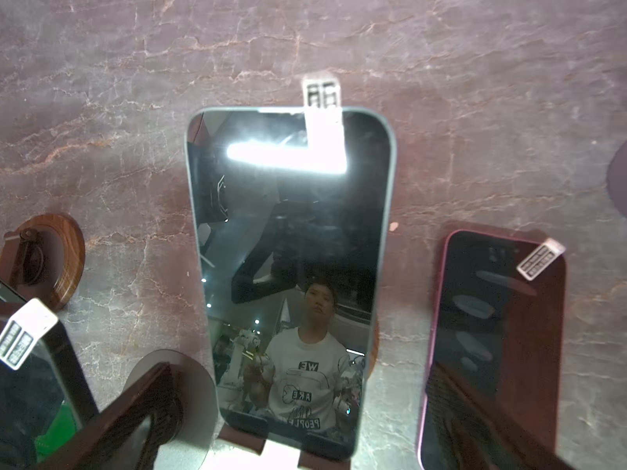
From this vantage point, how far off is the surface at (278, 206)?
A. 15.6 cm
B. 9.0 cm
B
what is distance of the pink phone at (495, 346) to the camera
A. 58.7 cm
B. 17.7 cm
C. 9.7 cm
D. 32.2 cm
B
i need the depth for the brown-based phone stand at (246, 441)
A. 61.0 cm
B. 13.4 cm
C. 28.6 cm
B
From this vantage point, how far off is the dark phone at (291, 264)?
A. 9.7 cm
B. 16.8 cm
A
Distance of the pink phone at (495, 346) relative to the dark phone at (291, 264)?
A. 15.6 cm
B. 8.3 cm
A
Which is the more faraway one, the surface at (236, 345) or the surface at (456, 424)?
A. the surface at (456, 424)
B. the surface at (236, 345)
B
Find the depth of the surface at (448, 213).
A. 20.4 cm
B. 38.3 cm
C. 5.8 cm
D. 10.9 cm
A
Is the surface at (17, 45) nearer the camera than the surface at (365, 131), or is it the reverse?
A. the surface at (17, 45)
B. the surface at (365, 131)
B
